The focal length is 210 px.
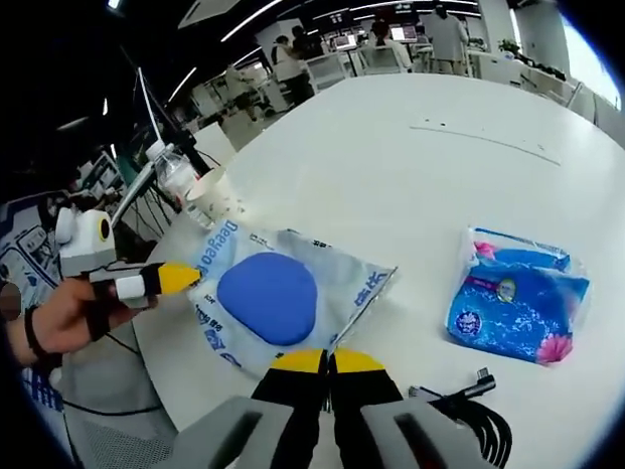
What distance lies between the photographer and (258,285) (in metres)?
0.172

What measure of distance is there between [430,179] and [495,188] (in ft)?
0.286

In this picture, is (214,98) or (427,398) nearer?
(427,398)

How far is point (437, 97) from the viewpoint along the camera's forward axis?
38.5 centimetres

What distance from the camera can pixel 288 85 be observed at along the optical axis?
8.562 feet

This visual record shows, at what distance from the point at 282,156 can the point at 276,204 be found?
0.158m

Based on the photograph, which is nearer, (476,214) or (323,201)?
(476,214)

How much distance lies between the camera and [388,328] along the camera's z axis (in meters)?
0.145

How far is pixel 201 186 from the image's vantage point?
28.5 cm

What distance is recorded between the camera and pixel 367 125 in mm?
374

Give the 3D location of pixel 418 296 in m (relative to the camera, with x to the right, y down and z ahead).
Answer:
(0.085, 0.049, 0.152)

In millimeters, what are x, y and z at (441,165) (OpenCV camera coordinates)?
(167, -94, 232)

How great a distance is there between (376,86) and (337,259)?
2.276 ft

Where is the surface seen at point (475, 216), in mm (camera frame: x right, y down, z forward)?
(166, -21, 170)

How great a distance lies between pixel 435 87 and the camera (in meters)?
0.442

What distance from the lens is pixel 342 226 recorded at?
0.229m

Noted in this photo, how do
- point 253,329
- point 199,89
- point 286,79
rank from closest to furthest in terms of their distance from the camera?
point 253,329
point 286,79
point 199,89

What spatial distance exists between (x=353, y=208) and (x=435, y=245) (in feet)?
0.333

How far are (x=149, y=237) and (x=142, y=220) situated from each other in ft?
0.494

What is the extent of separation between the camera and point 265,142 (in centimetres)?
52.0

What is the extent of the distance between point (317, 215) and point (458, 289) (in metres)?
0.176

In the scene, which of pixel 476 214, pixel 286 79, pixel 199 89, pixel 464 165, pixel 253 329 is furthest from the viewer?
pixel 199 89

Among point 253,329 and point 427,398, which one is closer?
point 427,398
